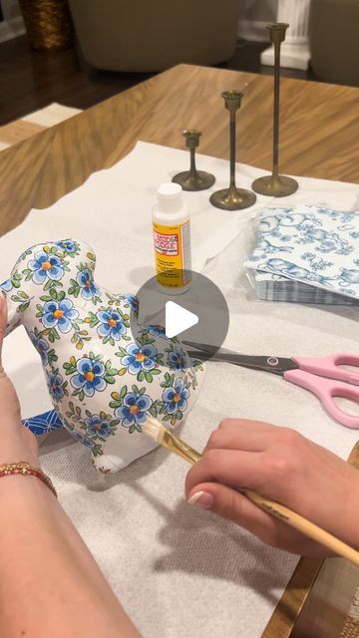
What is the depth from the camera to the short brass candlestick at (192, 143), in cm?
102.9
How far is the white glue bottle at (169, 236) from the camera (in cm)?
74.0
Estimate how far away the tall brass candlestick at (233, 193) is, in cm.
97.5
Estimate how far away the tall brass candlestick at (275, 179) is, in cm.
99.4
